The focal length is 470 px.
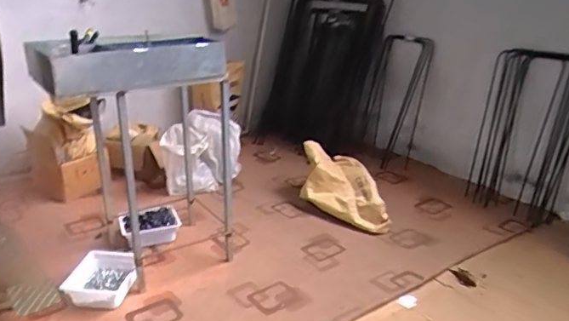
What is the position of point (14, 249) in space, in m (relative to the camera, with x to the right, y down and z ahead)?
(-1.014, 0.335, 1.758)

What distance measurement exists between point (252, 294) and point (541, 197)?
55.32 inches

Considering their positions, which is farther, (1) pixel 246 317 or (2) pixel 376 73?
(2) pixel 376 73

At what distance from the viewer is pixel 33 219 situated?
2.322 metres

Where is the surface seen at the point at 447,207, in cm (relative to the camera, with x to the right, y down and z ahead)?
(81.5, 23.3, 239.2)

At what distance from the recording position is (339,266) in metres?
1.954

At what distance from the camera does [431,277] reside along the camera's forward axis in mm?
1845

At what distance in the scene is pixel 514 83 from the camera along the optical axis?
7.093ft

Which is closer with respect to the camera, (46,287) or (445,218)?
(46,287)

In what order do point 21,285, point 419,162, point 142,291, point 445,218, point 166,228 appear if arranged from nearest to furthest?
point 21,285
point 142,291
point 166,228
point 445,218
point 419,162

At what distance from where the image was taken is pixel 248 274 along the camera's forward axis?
1940mm

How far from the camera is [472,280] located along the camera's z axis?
184.1 cm

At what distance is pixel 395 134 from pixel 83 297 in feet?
6.232

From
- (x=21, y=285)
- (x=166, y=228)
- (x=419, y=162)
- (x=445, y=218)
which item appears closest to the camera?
(x=21, y=285)

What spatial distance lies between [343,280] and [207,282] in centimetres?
53.1

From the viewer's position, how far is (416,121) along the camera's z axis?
2729mm

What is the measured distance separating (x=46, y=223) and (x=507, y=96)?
2.343m

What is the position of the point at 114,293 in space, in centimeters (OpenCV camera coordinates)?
(-61.2, 47.7, 169.8)

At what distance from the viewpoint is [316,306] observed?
1.694m

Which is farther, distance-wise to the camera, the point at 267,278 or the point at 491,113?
the point at 491,113

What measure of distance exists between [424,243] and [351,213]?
369 millimetres

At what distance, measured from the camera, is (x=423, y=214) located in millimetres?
2387

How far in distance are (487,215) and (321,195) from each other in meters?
0.777
